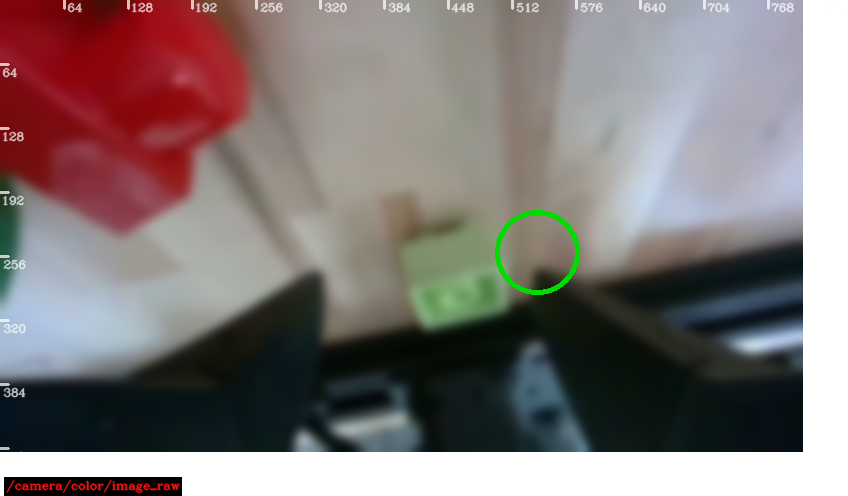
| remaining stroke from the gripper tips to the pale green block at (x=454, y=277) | 2 cm. |
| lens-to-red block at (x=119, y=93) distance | 7 cm. |
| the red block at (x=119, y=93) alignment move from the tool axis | Left 6 cm and up 5 cm. |
